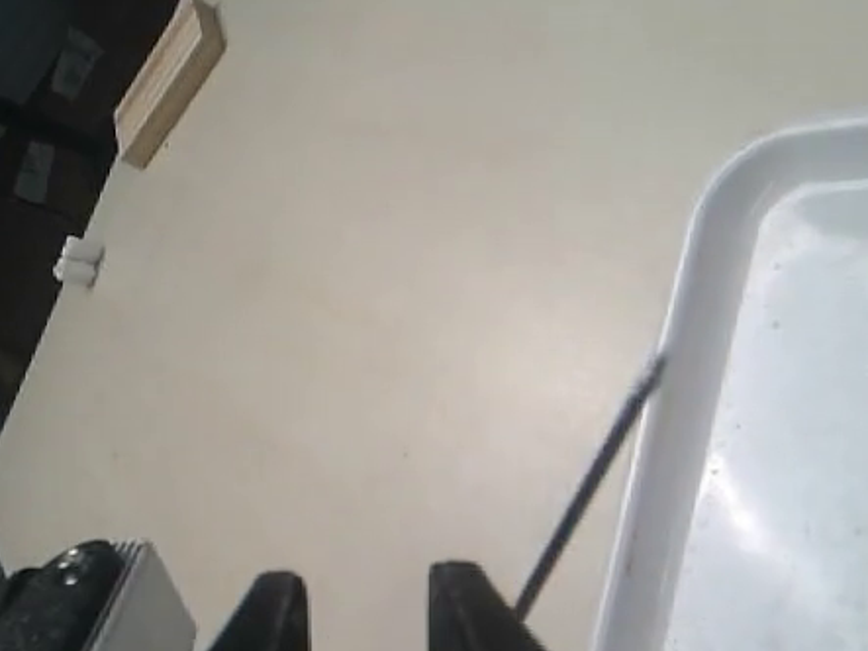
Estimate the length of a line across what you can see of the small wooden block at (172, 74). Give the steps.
True size ≈ 11.8 cm
Edge pixels: (121, 159), (213, 8)
Apparent size = sqrt((213 - 121)^2 + (159 - 8)^2) = 177 px
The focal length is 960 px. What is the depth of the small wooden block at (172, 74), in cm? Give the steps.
Distance from the camera = focal length * true size / apparent size = 960 * 11.8 / 177 = 64.0 cm
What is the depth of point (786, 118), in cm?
28.6
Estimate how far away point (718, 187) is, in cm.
28.9
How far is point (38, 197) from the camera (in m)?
1.59
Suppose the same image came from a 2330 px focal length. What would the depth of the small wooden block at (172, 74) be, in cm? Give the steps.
Distance from the camera = focal length * true size / apparent size = 2330 * 11.8 / 177 = 155.3 cm
